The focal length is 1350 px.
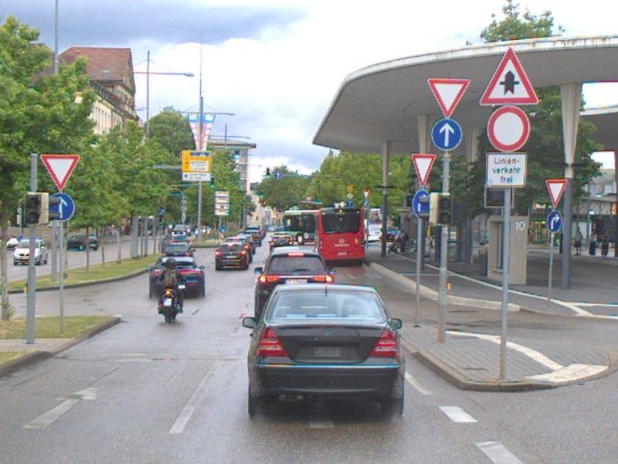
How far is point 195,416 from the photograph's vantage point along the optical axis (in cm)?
1440

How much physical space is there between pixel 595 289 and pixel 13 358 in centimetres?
2883

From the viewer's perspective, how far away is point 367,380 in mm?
13372

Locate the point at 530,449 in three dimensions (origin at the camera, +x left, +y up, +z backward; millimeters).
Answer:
(-1965, -1836, -11882)

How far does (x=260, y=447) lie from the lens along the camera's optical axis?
38.6 ft

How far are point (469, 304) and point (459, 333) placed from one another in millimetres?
11709

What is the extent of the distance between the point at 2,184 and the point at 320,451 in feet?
67.9

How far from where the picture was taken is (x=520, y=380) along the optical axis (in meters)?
17.8

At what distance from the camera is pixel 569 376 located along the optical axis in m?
19.1

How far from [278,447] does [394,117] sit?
5527 cm

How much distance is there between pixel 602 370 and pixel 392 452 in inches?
377

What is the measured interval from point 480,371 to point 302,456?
8255 millimetres

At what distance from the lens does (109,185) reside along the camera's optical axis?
6882 centimetres

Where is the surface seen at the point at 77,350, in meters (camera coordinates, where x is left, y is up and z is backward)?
(4.32, -2.12, -25.18)

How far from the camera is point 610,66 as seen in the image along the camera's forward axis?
148 ft

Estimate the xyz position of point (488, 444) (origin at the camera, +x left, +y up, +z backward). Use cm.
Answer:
(-161, -182, -1208)

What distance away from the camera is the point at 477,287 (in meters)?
47.7

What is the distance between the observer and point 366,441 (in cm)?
1238
